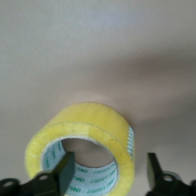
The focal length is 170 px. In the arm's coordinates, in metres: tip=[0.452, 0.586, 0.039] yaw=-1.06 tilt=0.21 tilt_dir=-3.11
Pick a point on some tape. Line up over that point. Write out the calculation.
Tape: pixel (86, 137)
Going straight down, the gripper lands at: (112, 160)
Offset right in the picture: about -0.021 m
Offset up in the picture: about 0.029 m
Picture right, in the arm's axes = (cos(yaw), sin(yaw)) = (cos(-1.06), sin(-1.06)) = (0.489, -0.872)
Picture up, in the arm's axes = (-sin(yaw), cos(yaw)) = (0.872, 0.489)
Move = offset right * picture right + offset up * picture up = -0.021 * (0.489, -0.872) + 0.029 * (0.872, 0.489) = (0.015, 0.032) m
New position = tip + move = (0.452, 0.586) + (0.015, 0.032) = (0.467, 0.618) m
Length of the move = sqrt(0.015^2 + 0.032^2) = 0.035 m
Lined up to begin with (within 0.02 m)? 0.035 >= 0.02, so no
